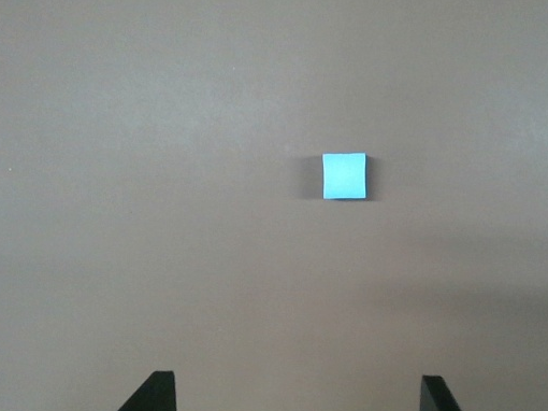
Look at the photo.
The real width of the small light sky-blue matte cube is roughly 56 mm.
